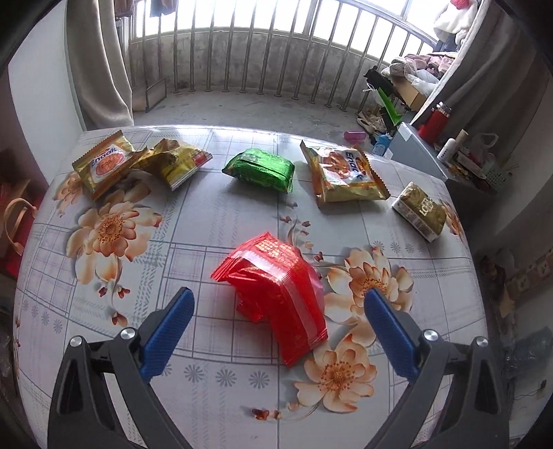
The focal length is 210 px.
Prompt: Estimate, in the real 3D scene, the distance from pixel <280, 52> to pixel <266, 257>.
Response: about 176cm

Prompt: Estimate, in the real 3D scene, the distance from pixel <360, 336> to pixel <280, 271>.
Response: about 10cm

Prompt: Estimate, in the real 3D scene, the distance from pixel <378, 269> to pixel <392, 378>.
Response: about 11cm

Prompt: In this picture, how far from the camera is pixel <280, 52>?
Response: about 120cm

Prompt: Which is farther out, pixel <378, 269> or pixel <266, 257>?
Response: pixel <378, 269>

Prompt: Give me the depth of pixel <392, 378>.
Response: about 14cm

